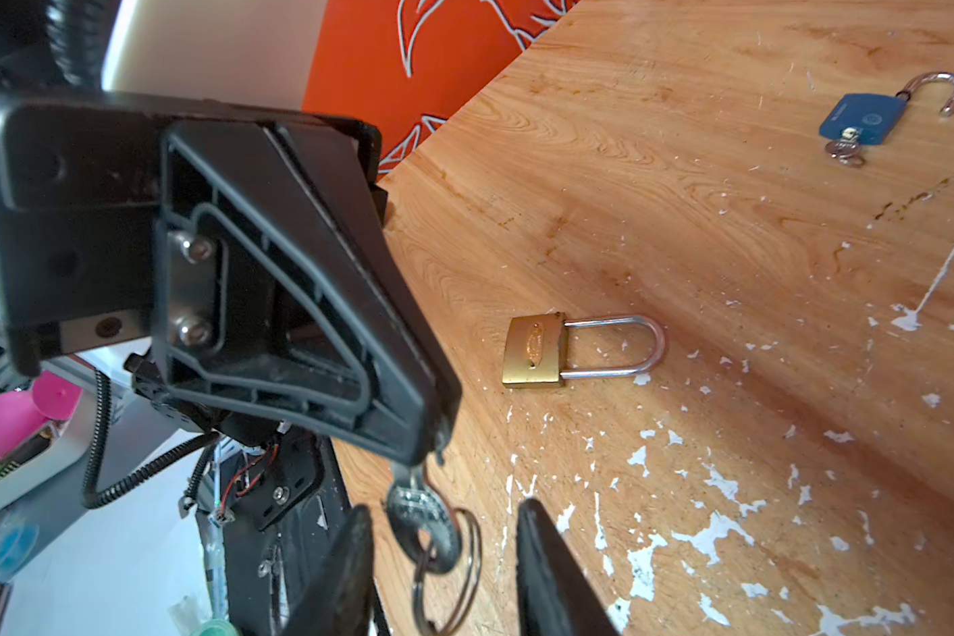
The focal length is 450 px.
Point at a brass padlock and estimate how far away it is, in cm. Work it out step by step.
Pixel: (535, 335)
Opposite edges: (505, 351), (666, 342)
Size in the image = √((666 − 505)² + (351 − 342)²) = 161 px
Physical size ≈ 11.5 cm
Distance = focal length × physical size ÷ size in the image = 450 × 11.5 ÷ 161 = 32.1 cm
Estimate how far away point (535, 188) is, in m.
0.488
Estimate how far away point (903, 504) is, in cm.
21.1
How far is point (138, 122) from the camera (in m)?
0.094
